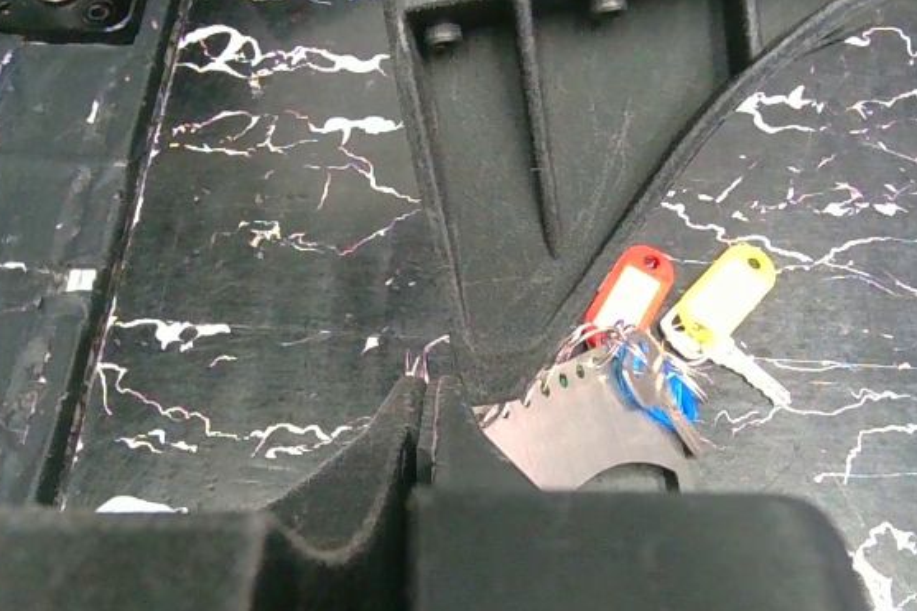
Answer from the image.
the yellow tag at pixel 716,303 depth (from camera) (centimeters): 27.2
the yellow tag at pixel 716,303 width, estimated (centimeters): 2.3
